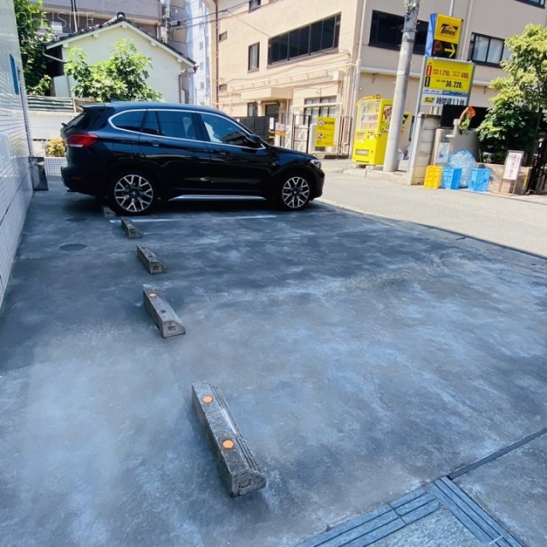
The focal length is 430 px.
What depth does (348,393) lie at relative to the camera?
252 cm

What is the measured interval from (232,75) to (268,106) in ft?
18.7

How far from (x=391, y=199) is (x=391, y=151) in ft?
14.4

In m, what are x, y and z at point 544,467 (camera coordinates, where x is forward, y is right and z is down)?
(2.03, 1.29, 0.93)

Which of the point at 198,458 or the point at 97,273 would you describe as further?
the point at 97,273

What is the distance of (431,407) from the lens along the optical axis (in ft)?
7.98

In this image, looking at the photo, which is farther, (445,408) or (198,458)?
(445,408)

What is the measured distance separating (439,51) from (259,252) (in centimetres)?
969

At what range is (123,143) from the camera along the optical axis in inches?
241

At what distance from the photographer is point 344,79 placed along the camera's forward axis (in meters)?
19.3

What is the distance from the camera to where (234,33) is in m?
28.4

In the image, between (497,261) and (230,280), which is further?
(497,261)

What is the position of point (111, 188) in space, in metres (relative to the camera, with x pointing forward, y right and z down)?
(6.26, -2.38, -1.25)

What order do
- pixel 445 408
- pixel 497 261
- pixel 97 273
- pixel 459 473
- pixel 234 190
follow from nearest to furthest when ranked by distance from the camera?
pixel 459 473 → pixel 445 408 → pixel 97 273 → pixel 497 261 → pixel 234 190

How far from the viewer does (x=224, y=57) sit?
3045 cm

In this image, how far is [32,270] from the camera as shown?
4.20 m

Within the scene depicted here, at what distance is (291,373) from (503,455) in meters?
1.21

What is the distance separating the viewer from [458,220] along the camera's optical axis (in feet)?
24.8

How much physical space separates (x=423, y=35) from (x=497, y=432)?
75.3 feet

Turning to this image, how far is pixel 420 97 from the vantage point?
1155 centimetres

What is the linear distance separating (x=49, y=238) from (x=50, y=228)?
0.55 metres

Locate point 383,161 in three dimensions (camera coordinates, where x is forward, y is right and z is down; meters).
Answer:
(15.20, 3.91, -3.97)

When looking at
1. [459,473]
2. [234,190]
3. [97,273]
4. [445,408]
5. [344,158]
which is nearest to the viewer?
[459,473]
